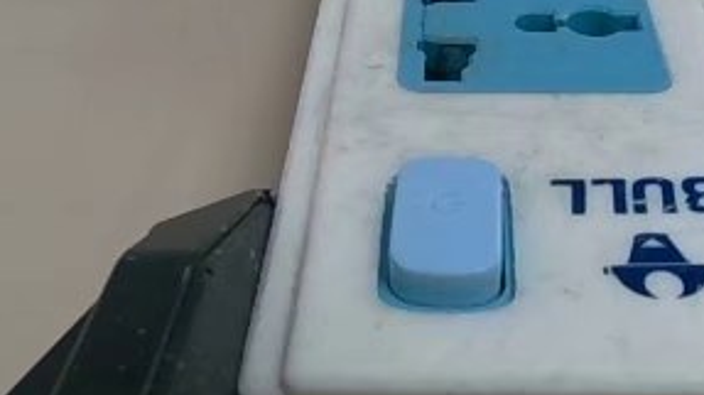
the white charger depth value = 8 cm.
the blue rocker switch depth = 9 cm.
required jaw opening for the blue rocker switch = 1 cm.
